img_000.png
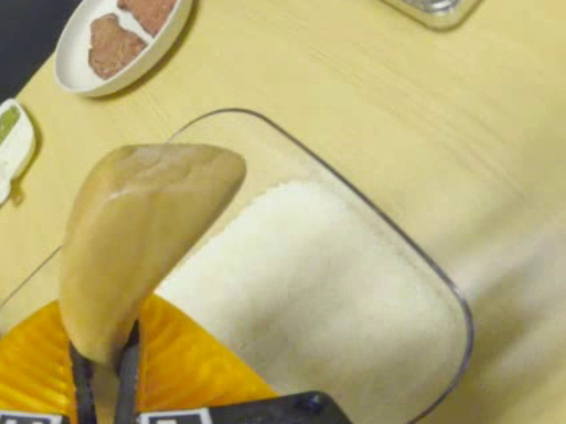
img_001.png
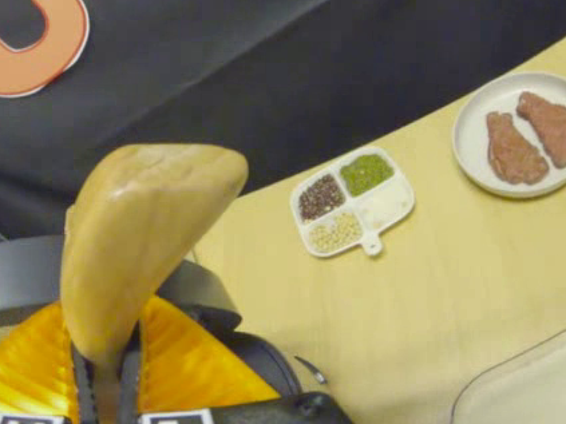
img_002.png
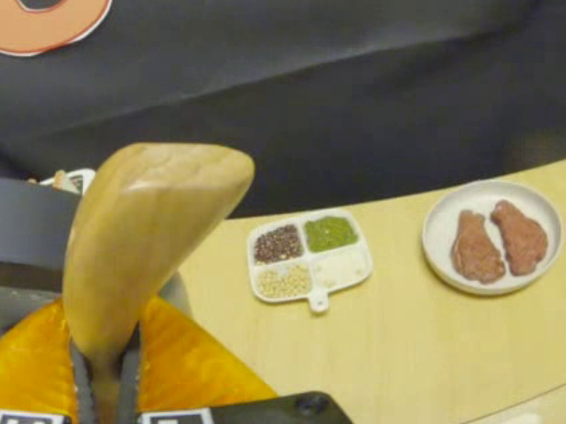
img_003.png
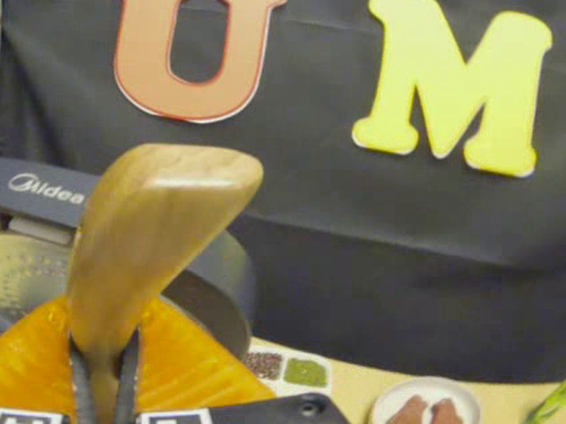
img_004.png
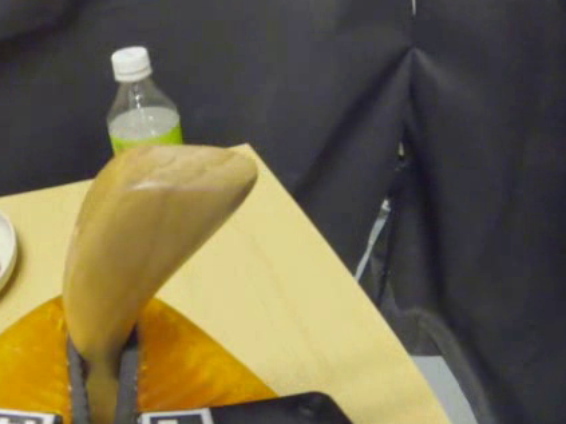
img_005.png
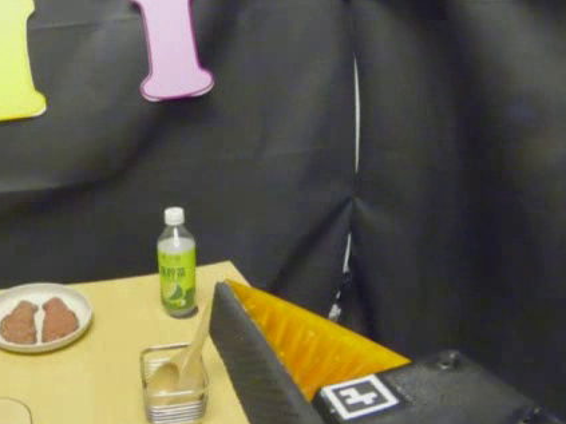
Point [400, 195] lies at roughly 1044 mm from the camera.
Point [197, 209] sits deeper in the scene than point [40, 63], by 268 mm.
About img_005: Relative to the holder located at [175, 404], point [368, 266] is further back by 696 mm.
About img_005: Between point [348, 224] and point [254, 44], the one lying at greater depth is point [348, 224].
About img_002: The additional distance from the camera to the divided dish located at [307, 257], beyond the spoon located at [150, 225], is 518 mm.
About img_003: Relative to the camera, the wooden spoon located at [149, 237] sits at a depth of 87 mm.
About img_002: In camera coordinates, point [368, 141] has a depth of 753 mm.
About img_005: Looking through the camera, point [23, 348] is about 561 mm away.
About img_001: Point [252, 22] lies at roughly 621 mm from the camera.
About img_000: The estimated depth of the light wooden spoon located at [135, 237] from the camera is 86 mm.
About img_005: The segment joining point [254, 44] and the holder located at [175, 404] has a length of 859 mm.
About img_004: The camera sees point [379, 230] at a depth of 1055 mm.
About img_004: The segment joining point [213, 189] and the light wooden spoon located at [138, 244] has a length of 21 mm.
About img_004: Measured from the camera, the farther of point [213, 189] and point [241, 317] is point [241, 317].
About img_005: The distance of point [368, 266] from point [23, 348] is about 874 mm.
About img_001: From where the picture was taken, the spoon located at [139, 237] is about 88 mm away.
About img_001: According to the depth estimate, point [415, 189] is 594 mm from the camera.
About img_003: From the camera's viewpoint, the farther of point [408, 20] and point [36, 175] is point [408, 20].
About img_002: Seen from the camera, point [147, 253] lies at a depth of 89 mm.
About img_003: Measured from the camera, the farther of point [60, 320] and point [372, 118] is point [372, 118].
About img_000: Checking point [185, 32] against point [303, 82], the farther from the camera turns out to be point [185, 32].
